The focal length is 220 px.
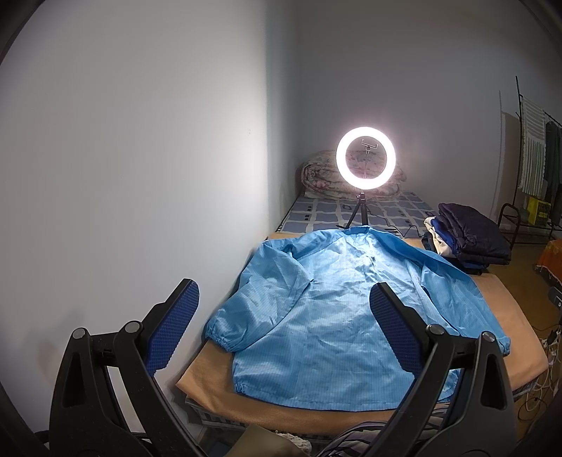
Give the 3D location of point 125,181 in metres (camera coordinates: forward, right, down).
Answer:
(0.234, -0.211, -0.058)

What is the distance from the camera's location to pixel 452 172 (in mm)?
1463

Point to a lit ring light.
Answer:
(365, 156)

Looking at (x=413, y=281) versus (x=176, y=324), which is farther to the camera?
(x=413, y=281)

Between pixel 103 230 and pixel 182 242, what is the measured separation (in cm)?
18.5

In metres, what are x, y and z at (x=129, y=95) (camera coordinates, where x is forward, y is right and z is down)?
(0.198, -0.203, -0.172)

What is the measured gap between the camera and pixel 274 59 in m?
0.74

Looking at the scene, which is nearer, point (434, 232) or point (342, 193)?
point (434, 232)

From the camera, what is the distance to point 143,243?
11.16 inches

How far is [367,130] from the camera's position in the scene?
795 millimetres

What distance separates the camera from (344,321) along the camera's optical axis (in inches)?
18.98

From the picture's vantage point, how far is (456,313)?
43.1 cm

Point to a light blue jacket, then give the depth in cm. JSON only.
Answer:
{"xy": [327, 306], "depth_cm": 53.7}

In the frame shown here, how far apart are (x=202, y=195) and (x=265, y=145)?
0.43m

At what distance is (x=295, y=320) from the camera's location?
19.33 inches

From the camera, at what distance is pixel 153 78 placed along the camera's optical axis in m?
0.23

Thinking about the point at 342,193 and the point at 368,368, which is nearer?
the point at 368,368

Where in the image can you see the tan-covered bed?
[513,316]

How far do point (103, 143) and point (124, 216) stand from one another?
0.344 feet

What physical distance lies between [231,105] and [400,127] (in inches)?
60.38
